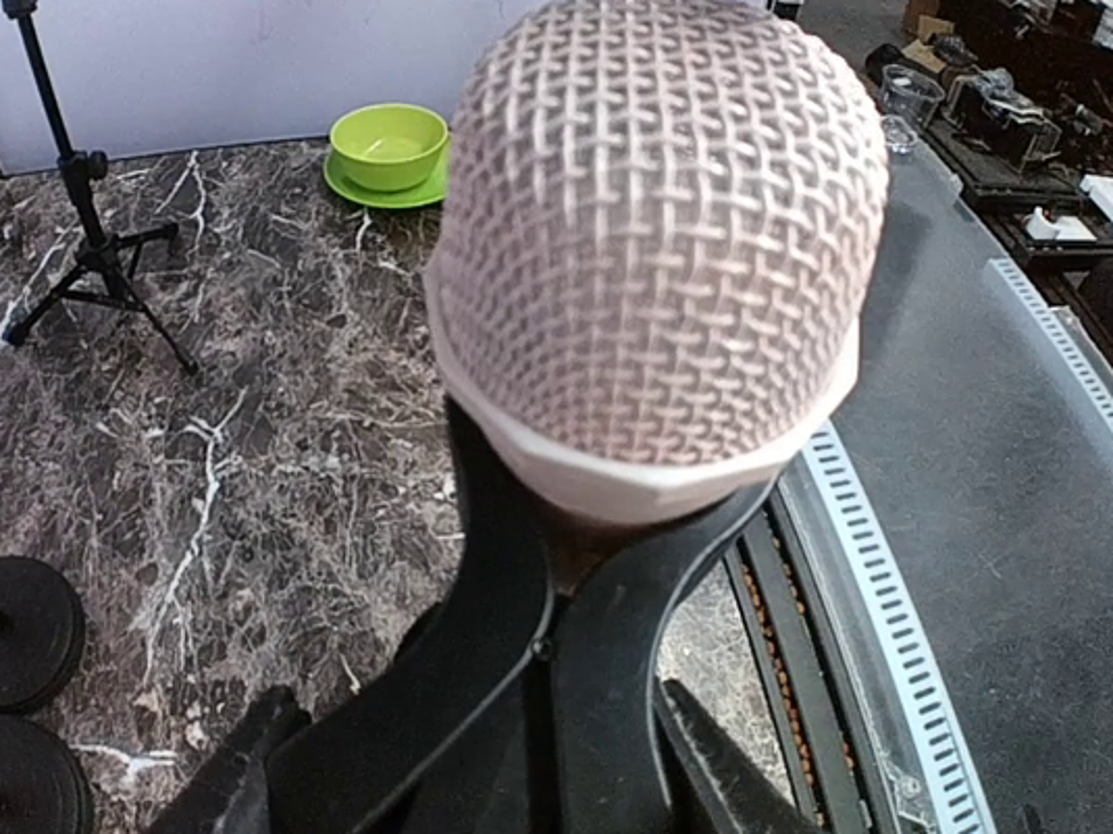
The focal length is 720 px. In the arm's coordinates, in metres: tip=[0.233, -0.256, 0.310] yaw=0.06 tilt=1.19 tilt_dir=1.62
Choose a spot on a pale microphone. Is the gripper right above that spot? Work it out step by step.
Pale microphone: at (648, 275)
Going straight down, the gripper lands at: (478, 718)
Offset right in the image: about 0.015 m
Offset up in the image: about 0.024 m
Image right, in the arm's axes = (cos(yaw), sin(yaw)) = (cos(0.06), sin(0.06)) = (0.998, 0.060)
Image up, in the arm's axes = (-sin(yaw), cos(yaw)) = (-0.060, 0.998)
Move = offset right * image right + offset up * image up = 0.015 * (0.998, 0.060) + 0.024 * (-0.060, 0.998) = (0.014, 0.025) m
Target = tip + move = (0.233, -0.256) + (0.014, 0.025) = (0.247, -0.231) m
Distance to move = sqrt(0.014^2 + 0.025^2) = 0.029 m
Lined up (within 0.02 m)? 0.029 >= 0.02, so no
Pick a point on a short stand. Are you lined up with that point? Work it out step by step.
Short stand: at (13, 618)
Going straight down, the gripper lands at: (478, 718)
Offset right in the image: about -0.279 m
Offset up in the image: about 0.104 m
Image right, in the arm's axes = (cos(yaw), sin(yaw)) = (cos(0.06), sin(0.06)) = (0.998, 0.060)
Image up, in the arm's axes = (-sin(yaw), cos(yaw)) = (-0.060, 0.998)
Move = offset right * image right + offset up * image up = -0.279 * (0.998, 0.060) + 0.104 * (-0.060, 0.998) = (-0.285, 0.087) m
Target = tip + move = (0.233, -0.256) + (-0.285, 0.087) = (-0.052, -0.169) m
Distance to move = sqrt((-0.285)^2 + 0.087^2) = 0.298 m
Lined up (within 0.02 m)? 0.298 >= 0.02, so no
